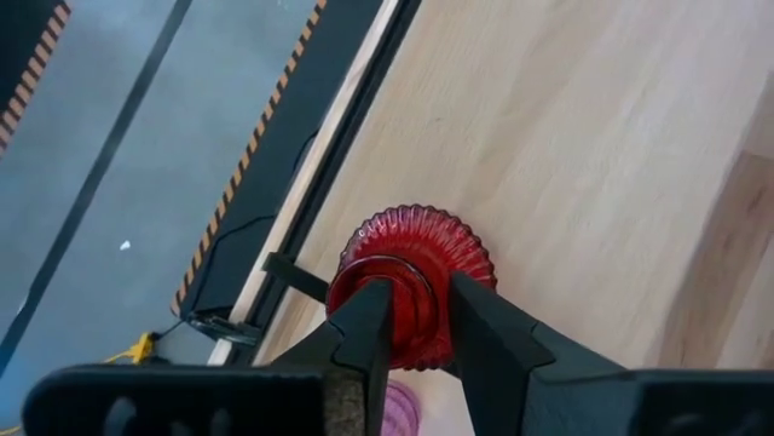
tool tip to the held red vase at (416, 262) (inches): 0.3
